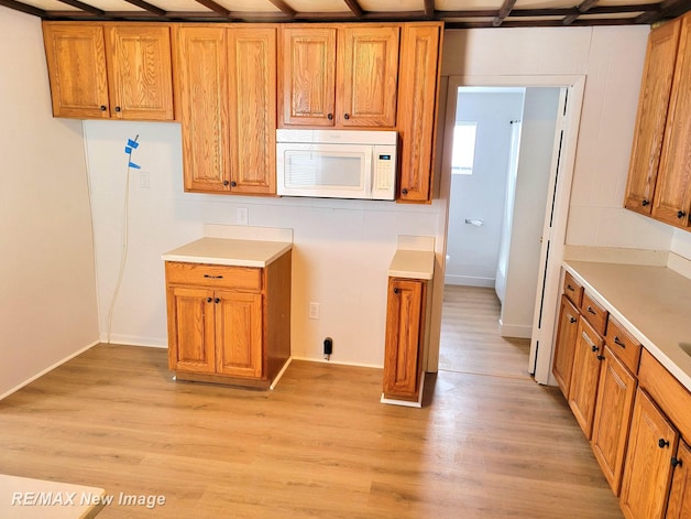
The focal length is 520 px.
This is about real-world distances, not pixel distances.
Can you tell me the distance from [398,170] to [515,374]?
1.73 m

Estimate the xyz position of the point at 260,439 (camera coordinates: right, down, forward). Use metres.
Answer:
(-0.47, 0.99, 2.86)

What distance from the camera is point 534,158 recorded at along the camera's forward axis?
425 cm

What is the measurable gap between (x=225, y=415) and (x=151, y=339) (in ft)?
4.32

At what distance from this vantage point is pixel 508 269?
14.5ft

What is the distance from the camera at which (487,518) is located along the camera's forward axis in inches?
90.8

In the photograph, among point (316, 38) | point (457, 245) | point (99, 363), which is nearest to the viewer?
point (316, 38)

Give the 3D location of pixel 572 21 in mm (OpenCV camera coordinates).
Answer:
(1323, -1384, 3030)

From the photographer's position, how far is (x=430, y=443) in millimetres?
2868

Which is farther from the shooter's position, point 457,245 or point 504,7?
point 457,245

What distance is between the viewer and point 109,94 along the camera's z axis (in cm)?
337

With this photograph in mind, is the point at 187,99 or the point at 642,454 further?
the point at 187,99

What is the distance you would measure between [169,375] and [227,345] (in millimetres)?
575

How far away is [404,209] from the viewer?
3559mm

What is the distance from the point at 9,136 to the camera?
3.15 metres

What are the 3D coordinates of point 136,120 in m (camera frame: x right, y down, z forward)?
(-1.38, -0.92, 3.43)

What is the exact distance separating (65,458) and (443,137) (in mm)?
2853

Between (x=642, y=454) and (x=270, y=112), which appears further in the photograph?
(x=270, y=112)

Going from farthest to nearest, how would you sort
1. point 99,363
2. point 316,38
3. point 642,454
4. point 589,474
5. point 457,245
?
1. point 457,245
2. point 99,363
3. point 316,38
4. point 589,474
5. point 642,454

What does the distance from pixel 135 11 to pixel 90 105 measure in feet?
2.21

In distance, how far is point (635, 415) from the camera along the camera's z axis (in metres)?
2.14

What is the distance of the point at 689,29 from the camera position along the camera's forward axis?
2.52 metres

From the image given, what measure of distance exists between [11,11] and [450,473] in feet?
11.9
